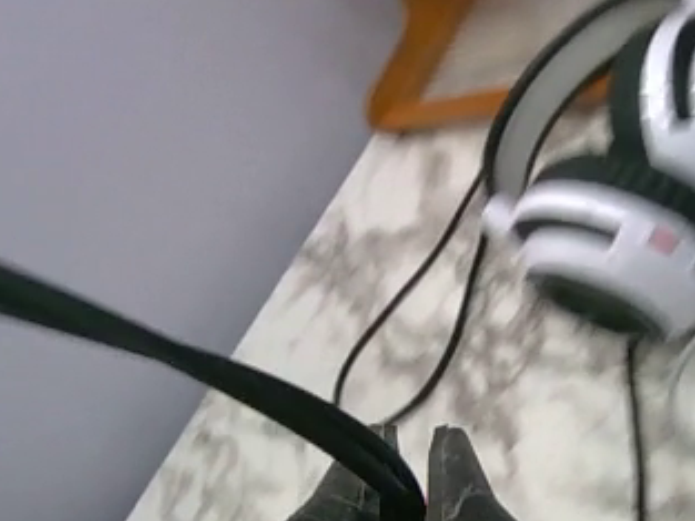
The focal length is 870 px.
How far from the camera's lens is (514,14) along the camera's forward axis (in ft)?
2.235

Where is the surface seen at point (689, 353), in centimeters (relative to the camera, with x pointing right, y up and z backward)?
(15.2, -4.1, -37.0)

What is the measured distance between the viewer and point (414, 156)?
686 mm

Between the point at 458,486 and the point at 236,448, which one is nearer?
the point at 458,486

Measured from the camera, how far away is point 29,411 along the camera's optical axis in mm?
739

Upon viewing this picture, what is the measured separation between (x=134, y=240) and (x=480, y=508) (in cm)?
67.9

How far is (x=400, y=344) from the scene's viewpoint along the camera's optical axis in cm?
55.6

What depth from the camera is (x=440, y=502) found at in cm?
10.2

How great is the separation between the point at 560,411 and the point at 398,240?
0.244 m

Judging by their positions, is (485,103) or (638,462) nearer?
(638,462)

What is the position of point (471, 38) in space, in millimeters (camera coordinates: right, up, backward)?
(103, 180, -718)

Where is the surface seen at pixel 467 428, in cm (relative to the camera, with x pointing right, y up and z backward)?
(6.5, -9.1, -46.0)

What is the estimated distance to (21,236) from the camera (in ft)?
2.343

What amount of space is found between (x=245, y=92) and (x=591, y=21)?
0.365 metres

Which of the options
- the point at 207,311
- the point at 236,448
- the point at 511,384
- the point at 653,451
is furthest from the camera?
the point at 207,311

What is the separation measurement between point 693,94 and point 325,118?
0.500m

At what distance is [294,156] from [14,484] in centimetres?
36.3

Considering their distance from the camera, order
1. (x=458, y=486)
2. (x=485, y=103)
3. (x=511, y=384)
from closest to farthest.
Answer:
(x=458, y=486) → (x=511, y=384) → (x=485, y=103)

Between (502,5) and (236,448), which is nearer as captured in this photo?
(236,448)

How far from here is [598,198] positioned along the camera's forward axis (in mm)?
331

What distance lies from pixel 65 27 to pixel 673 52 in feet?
1.667

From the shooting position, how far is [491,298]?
50.8cm

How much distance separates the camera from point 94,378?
2.479 feet
